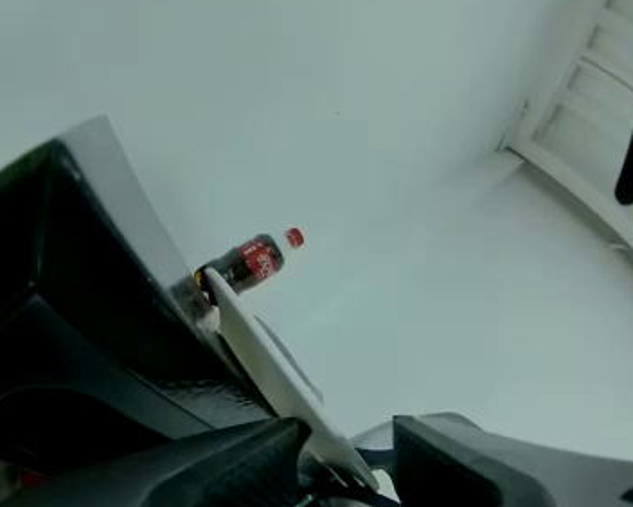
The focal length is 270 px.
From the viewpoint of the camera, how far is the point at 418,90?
0.648m

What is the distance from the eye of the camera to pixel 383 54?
511 millimetres

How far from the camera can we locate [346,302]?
81.4cm

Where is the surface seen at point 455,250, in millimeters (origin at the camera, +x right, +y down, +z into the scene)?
(526, -20, 955)

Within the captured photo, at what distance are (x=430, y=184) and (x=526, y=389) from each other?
2.796 ft

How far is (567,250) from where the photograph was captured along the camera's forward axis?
1.000m

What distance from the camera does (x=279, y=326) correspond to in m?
0.755

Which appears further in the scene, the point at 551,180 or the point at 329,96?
the point at 551,180

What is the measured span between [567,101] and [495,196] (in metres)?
0.827

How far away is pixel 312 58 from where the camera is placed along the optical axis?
16.93 inches

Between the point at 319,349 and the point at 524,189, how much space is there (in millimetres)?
1364

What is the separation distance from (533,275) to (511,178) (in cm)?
63.5

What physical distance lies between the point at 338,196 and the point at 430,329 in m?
0.488

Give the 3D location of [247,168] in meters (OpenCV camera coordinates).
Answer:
(-0.126, -0.157, 0.491)

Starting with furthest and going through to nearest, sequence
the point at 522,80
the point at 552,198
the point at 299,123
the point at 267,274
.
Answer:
the point at 552,198
the point at 522,80
the point at 299,123
the point at 267,274

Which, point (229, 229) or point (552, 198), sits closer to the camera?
point (229, 229)

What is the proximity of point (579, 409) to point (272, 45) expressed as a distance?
1.311 m

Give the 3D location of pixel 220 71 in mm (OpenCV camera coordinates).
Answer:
(-140, -264, 356)

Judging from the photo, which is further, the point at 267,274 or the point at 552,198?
the point at 552,198

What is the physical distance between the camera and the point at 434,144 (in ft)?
2.876

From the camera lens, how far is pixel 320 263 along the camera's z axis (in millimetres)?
832

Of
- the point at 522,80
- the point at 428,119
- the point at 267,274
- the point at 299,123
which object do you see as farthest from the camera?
the point at 522,80

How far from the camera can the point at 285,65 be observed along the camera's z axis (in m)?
0.412
